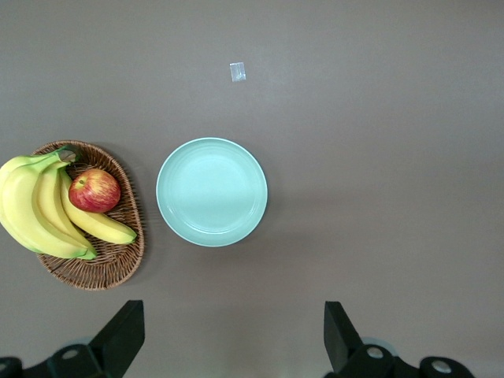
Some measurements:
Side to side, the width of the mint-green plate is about 19.9 cm.
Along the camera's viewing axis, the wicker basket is 57.7 cm out.
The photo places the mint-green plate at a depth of 56.3 cm.
